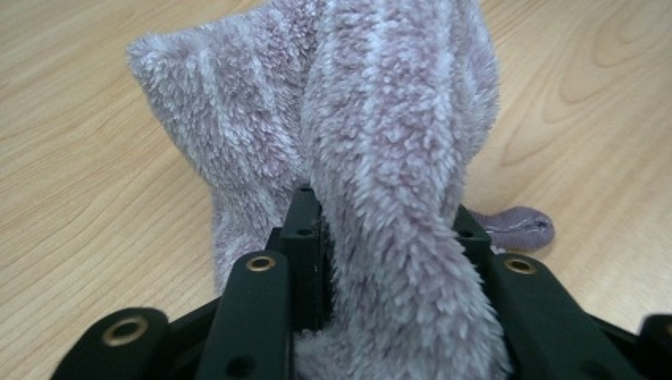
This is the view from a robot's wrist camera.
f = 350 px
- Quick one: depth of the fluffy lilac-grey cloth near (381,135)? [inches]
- 3.1 inches
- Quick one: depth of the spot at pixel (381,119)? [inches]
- 3.2 inches
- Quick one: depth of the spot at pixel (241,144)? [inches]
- 4.5 inches
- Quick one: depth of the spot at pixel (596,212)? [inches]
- 4.8 inches
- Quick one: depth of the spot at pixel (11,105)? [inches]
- 8.7 inches
